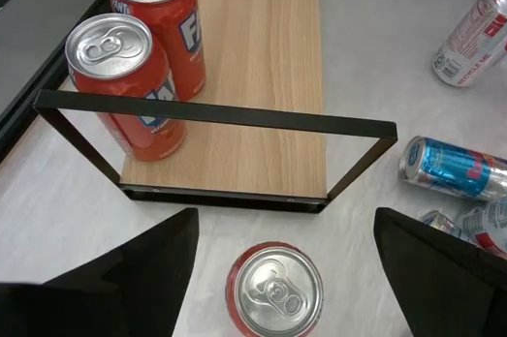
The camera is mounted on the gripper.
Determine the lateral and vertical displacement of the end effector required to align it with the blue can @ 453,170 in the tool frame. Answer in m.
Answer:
right 0.191 metres, then down 0.057 metres
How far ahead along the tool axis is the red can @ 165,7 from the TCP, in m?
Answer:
roughly 0.147 metres
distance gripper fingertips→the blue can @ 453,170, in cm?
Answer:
roughly 28.2 centimetres
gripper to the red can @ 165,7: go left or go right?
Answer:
left
